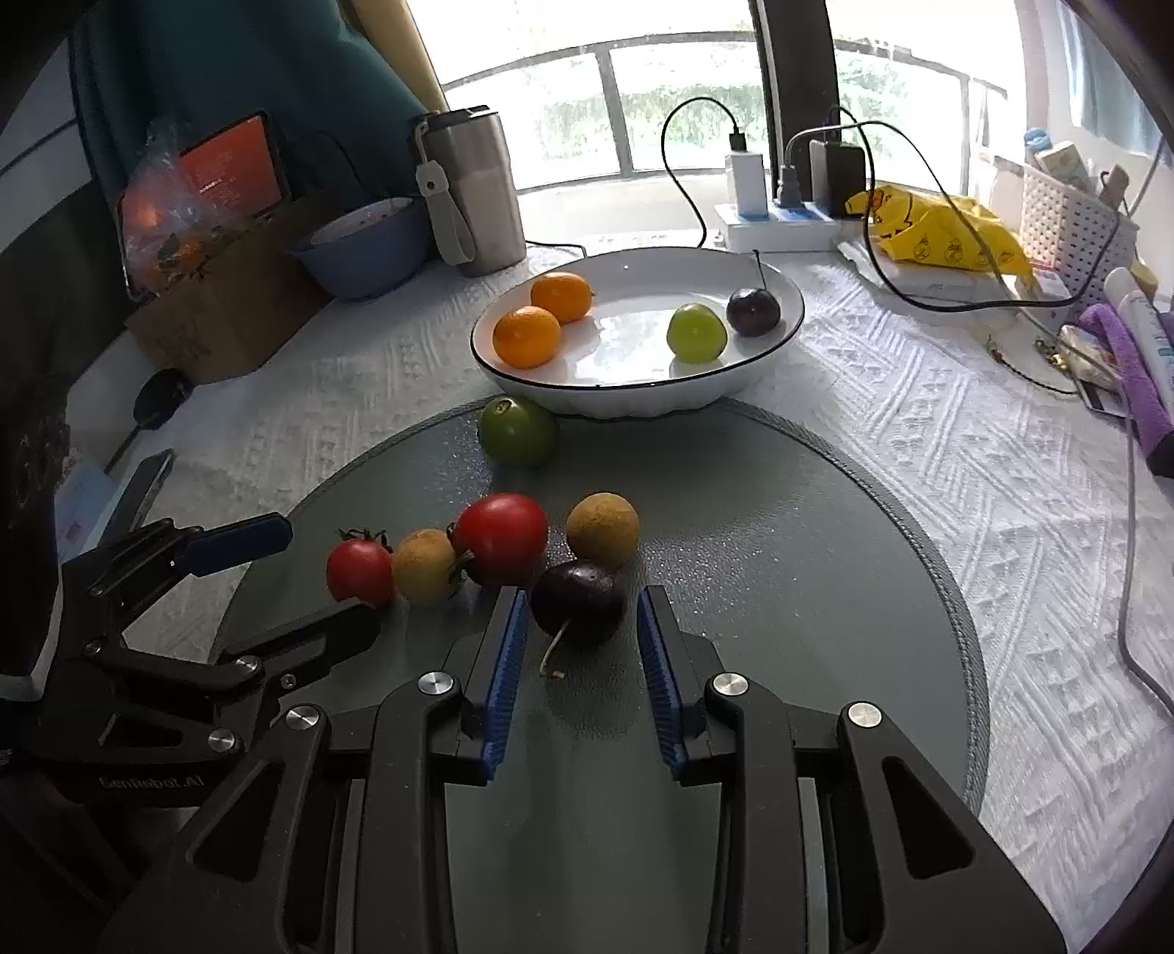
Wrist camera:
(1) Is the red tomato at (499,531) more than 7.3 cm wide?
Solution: no
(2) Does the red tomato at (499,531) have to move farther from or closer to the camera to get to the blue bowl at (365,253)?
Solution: farther
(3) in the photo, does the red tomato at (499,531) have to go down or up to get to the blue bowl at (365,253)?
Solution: up
